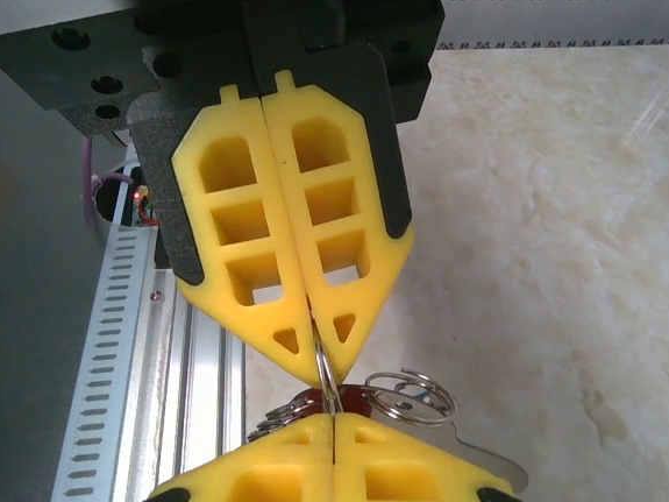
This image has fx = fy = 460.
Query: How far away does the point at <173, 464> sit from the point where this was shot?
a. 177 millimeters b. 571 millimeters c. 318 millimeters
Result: c
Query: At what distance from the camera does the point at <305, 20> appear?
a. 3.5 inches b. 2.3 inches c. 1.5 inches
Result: a
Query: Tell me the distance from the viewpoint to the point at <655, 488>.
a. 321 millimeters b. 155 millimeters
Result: a
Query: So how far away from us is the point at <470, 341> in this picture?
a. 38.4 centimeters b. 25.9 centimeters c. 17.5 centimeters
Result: a
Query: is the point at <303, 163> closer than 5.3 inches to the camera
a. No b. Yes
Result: b
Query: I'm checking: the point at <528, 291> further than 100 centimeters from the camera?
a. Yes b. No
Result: b
